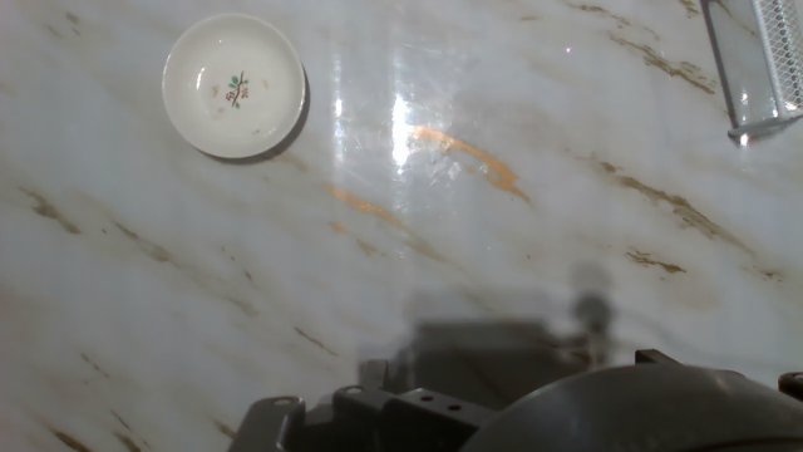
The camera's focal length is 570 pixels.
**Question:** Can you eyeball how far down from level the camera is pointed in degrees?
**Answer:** 88 degrees

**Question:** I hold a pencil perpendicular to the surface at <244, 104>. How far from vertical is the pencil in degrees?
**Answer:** 1 degree

